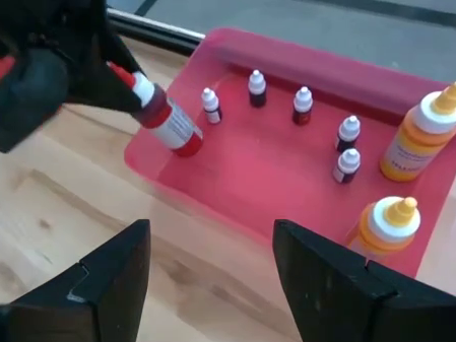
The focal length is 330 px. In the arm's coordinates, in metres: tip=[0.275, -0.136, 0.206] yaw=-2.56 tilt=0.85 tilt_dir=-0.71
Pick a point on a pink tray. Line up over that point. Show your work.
Pink tray: pixel (270, 173)
Spot straight below the gripper: (270, 301)
Offset right in the picture ≈ 0.013 m
Offset up in the picture ≈ 0.125 m
Picture right, in the arm's axes = (cos(yaw), sin(yaw)) = (cos(-2.56), sin(-2.56)) = (-0.836, -0.549)
Picture up, in the arm's axes = (-sin(yaw), cos(yaw)) = (0.549, -0.836)
Move = offset right × picture right + offset up × picture up = 0.013 × (-0.836, -0.549) + 0.125 × (0.549, -0.836) = (0.058, -0.112) m
New position = tip + move = (0.275, -0.136) + (0.058, -0.112) = (0.333, -0.248) m
Length of the move = √(0.058² + (-0.112)²) = 0.126 m
Already lined up (within 0.02 m)? 0.126 ≥ 0.02, so no
